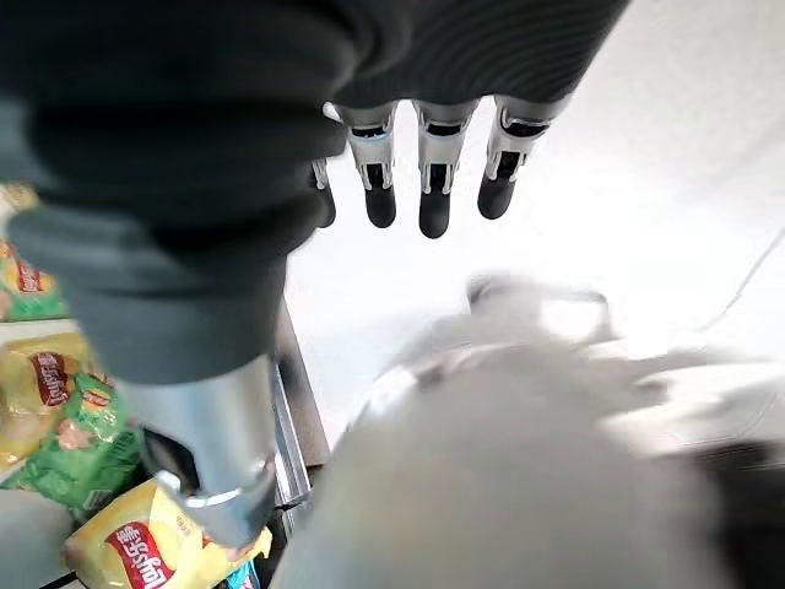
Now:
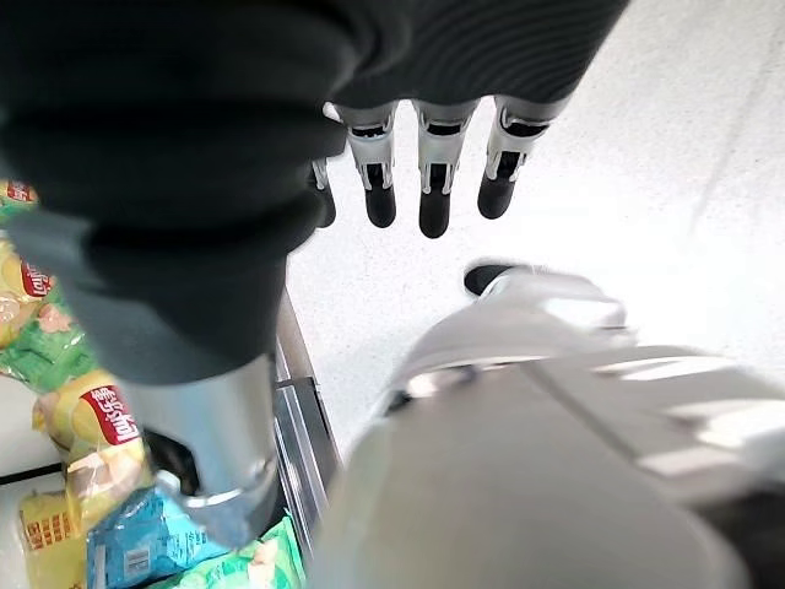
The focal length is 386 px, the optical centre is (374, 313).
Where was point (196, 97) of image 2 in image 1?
on the gripper
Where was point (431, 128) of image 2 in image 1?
on the gripper
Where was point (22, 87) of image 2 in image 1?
on the gripper
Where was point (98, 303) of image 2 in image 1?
on the gripper
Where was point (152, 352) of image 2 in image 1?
on the gripper
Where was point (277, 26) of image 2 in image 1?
on the gripper
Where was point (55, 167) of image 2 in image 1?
on the gripper
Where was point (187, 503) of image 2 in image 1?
on the gripper
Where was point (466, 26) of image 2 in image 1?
on the gripper
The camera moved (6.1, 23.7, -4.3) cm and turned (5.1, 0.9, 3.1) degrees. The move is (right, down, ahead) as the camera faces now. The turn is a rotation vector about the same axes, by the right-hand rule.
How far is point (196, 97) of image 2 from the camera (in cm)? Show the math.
Match in image 1: it moves with the camera, so can't triangulate
Depth ≈ 4.3 cm
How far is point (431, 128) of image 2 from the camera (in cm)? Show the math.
Match in image 1: it moves with the camera, so can't triangulate
Depth ≈ 14.0 cm
